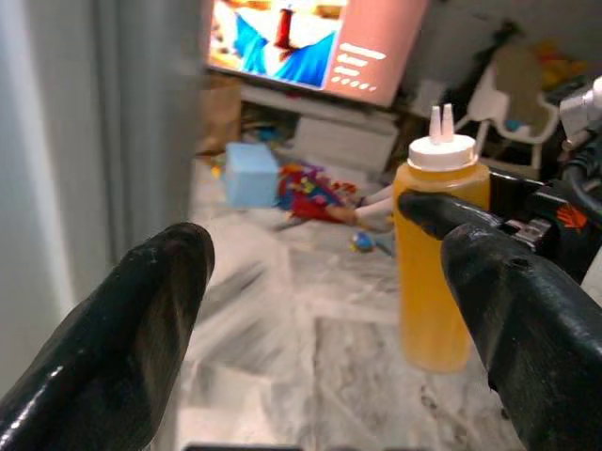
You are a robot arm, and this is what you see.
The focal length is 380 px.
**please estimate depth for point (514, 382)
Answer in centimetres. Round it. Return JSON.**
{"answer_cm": 7}

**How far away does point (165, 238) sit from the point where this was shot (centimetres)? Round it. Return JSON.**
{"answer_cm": 8}

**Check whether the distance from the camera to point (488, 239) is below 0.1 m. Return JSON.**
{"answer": true}

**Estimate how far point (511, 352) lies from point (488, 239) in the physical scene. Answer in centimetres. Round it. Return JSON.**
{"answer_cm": 3}

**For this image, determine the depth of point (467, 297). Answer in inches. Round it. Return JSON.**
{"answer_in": 3}

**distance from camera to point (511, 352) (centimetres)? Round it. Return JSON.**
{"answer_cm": 7}

